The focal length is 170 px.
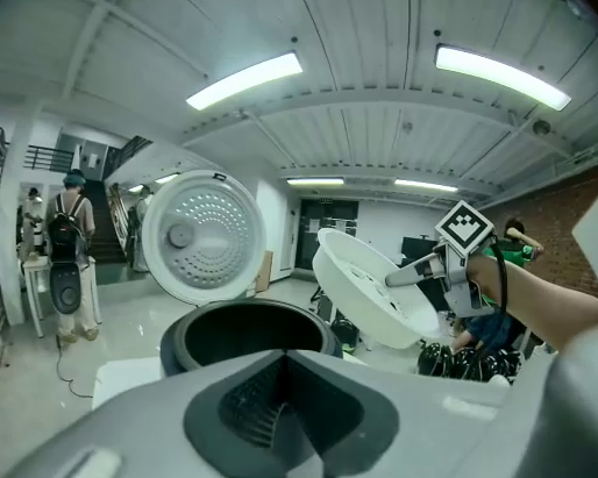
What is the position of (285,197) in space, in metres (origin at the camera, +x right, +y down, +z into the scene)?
(-0.359, -1.166, 4.854)

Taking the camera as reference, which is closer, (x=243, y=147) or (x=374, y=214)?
(x=243, y=147)

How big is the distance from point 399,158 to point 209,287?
12.442ft

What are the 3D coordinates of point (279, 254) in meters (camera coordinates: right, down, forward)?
(-0.523, 0.411, 4.775)

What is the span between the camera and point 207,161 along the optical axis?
11.059 ft

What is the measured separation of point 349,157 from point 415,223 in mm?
2731

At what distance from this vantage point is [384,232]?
4785mm

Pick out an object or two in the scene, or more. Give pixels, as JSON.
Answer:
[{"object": "cooker", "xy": [251, 337]}, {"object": "person", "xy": [82, 209]}]

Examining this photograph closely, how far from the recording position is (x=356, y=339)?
1.618m

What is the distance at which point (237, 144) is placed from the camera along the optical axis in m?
3.147

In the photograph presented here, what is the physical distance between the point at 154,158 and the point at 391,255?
6.659 meters

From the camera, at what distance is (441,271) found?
22.4 centimetres

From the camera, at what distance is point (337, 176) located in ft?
12.427

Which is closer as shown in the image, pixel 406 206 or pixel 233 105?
pixel 233 105

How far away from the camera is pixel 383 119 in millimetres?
2120

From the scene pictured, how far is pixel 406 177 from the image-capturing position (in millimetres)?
3326

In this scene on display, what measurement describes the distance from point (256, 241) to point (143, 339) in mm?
2000

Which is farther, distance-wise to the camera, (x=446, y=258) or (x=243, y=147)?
(x=243, y=147)
